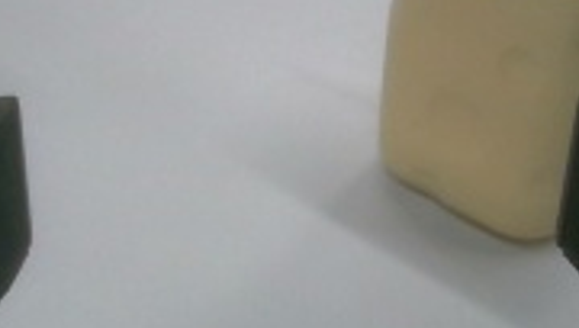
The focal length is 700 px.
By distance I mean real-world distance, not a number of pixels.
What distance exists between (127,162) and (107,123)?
3.2cm

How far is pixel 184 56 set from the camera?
38.2 cm

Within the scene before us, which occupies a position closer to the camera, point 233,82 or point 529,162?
point 529,162

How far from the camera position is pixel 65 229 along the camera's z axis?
0.279 meters

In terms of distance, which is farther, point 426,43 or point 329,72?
point 329,72

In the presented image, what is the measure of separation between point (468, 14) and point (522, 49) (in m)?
0.022

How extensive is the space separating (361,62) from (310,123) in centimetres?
6.4

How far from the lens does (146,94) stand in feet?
1.155

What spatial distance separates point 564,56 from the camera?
22.5cm

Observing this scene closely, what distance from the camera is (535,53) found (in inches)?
9.03

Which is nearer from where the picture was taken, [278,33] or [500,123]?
[500,123]

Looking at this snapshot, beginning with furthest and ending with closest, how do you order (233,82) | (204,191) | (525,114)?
1. (233,82)
2. (204,191)
3. (525,114)

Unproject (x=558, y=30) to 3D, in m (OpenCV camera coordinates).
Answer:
(0.083, -0.042, 0.221)

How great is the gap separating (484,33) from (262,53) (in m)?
0.170

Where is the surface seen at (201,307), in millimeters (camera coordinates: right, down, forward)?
(-32, 50, 254)

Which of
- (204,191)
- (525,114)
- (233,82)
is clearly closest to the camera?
(525,114)

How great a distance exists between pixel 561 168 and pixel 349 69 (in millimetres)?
147

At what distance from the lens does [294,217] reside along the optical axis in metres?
0.291

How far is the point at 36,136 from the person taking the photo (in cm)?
32.3

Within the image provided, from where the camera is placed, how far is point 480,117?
0.256 m

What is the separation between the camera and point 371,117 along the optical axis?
1.133 feet

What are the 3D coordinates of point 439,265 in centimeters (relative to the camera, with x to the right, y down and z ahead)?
(5.6, 3.7, 27.5)

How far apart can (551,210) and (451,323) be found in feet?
0.189
